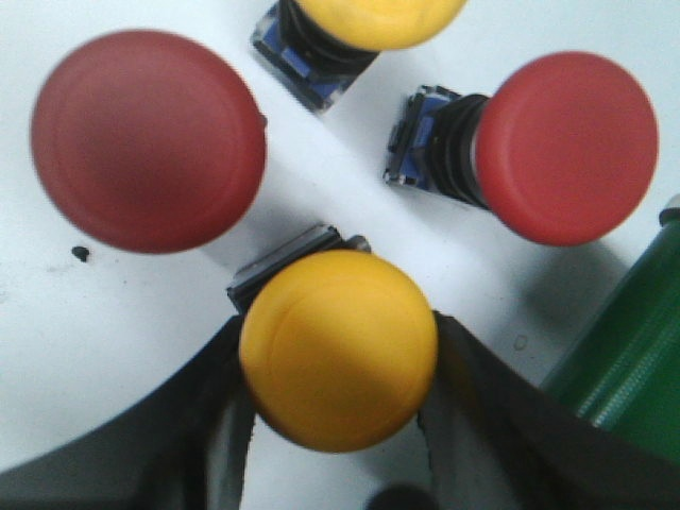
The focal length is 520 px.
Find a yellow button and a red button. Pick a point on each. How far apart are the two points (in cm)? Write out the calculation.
Yellow button: at (337, 349), depth ≈ 9.8 cm
Red button: at (147, 140), depth ≈ 8.9 cm
Offset in the image plane ≈ 4.9 cm
Depth offset = 9.8 − 8.9 = 0.9 cm
Straight-line distance = √(offset in the image plane² + depth offset²) = √(4.9² + 0.9²) = 5.0 cm
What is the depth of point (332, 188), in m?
0.173
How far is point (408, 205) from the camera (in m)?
0.178
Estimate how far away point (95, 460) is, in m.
0.065
